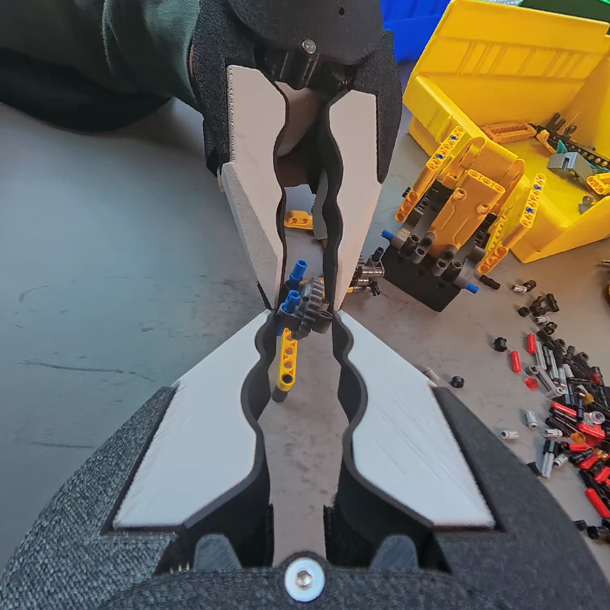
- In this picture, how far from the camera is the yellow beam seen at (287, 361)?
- 7.2 inches
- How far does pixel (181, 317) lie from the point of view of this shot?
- 8.0 inches
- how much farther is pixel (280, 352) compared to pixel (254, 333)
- 3.4 inches
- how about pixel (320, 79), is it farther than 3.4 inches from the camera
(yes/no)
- yes
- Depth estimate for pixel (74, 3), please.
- 10.0 inches
